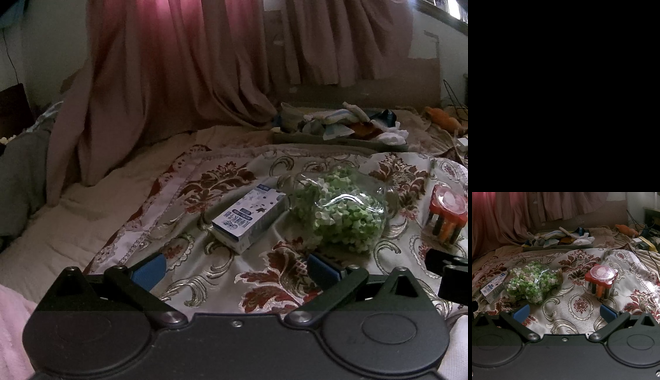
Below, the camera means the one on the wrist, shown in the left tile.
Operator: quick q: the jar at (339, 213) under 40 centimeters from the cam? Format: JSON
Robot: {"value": true}
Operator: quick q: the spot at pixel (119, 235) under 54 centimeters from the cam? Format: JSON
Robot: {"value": true}
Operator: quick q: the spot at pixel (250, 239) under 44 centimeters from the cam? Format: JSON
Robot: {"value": true}
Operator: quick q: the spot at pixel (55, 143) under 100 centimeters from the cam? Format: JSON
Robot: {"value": true}
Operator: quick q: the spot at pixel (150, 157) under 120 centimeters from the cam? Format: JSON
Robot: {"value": true}
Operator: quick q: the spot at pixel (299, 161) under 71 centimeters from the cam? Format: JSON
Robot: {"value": true}
